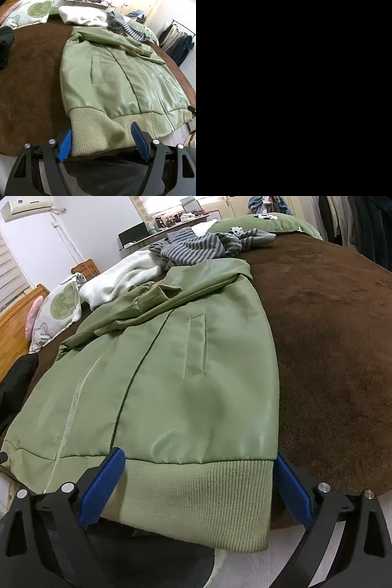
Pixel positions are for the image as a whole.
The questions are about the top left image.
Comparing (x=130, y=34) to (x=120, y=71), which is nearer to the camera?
(x=120, y=71)

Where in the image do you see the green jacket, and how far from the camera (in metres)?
(117, 75), 0.208 metres

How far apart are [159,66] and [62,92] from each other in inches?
18.99

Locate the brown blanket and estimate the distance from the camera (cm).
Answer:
(27, 90), 15.1 cm

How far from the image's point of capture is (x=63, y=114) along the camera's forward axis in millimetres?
149

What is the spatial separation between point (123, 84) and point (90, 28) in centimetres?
39.0

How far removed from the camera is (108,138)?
11.4cm

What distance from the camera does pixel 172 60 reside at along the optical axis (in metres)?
0.685

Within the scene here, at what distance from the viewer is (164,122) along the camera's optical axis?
0.566 feet

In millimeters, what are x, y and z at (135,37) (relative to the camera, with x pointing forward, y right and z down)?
(567, 284, -478)

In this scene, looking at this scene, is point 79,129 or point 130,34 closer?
point 79,129

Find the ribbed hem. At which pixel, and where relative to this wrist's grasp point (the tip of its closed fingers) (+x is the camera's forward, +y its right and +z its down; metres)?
[96, 132], offset (-0.018, -0.010, 0.006)

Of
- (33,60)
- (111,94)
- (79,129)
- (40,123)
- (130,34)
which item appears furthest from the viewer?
(130,34)

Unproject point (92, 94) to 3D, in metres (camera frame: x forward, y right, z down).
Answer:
(0.160, -0.009, -0.005)

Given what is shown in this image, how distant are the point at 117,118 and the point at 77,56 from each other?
0.186 metres

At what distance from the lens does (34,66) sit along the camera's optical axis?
0.626ft

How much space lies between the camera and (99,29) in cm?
38.8

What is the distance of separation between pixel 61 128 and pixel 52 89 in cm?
8.1

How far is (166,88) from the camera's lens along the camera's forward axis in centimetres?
25.5

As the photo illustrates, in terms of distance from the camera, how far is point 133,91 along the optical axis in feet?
0.598
